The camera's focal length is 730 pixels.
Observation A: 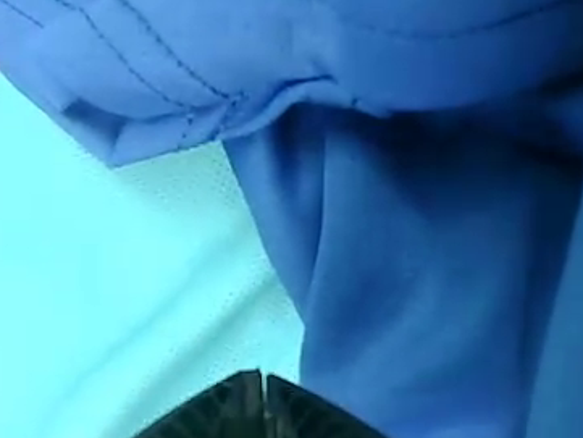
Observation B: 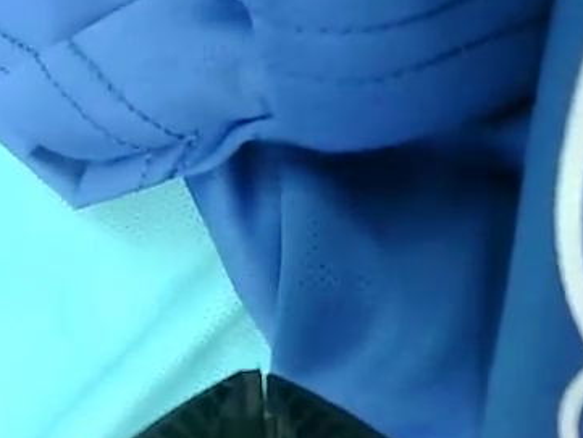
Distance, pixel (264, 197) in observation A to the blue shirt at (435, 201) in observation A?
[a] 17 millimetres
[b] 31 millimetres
b
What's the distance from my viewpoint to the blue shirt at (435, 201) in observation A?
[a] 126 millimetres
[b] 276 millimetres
a
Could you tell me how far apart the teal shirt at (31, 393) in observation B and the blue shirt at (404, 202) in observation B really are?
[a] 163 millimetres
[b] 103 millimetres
b
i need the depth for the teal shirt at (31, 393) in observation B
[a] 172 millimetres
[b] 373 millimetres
a
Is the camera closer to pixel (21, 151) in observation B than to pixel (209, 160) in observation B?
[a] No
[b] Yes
a
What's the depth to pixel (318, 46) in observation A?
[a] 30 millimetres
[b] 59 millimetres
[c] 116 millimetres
c
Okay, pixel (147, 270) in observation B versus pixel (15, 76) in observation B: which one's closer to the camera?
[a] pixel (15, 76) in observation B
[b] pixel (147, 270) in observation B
a
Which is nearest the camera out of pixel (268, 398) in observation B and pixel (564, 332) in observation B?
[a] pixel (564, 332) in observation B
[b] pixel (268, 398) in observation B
a
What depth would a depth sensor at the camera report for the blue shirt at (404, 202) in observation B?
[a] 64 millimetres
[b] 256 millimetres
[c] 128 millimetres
c
